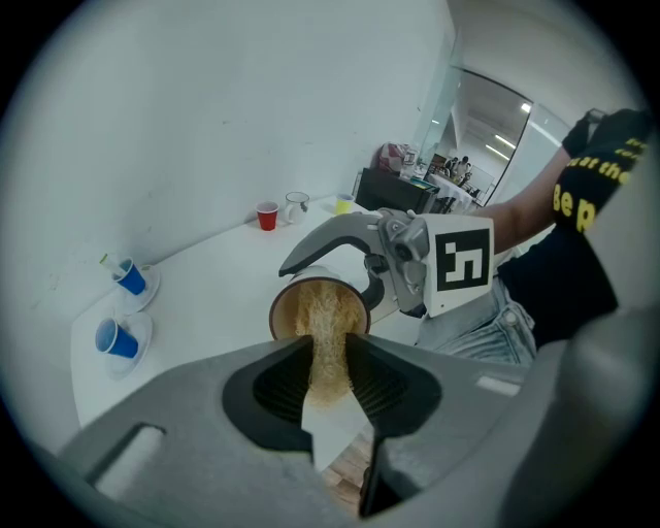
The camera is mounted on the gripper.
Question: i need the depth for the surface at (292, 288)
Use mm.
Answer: It's 110 mm away.

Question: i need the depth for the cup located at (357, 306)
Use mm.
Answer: It's 118 mm away.

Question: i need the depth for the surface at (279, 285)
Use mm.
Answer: It's 364 mm away.

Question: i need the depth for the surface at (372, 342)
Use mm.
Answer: It's 81 mm away.

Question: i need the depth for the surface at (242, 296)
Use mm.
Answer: It's 325 mm away.

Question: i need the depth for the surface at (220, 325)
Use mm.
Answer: It's 270 mm away.

